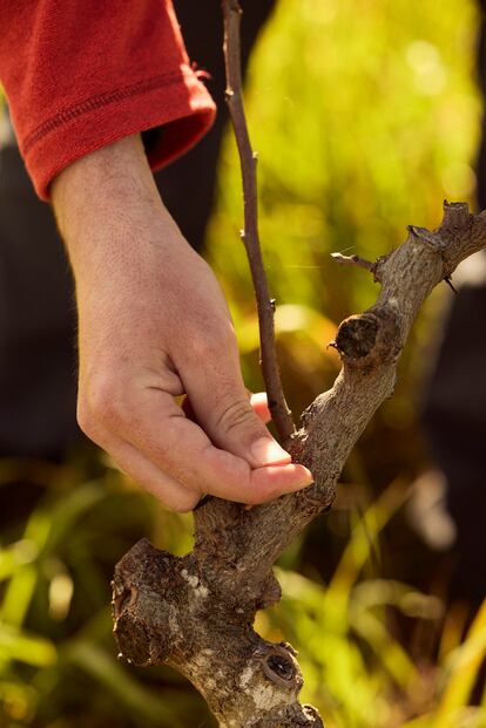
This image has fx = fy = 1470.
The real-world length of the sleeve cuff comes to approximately 11.7 centimeters.
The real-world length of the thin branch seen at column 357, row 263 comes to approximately 2.7 centimeters.
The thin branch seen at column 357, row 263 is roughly 0.5 centimeters across.
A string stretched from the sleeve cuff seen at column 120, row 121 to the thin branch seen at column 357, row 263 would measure 17.3 centimeters.
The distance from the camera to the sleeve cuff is 87.2 centimeters.
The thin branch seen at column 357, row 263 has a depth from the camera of 81.2 centimeters.
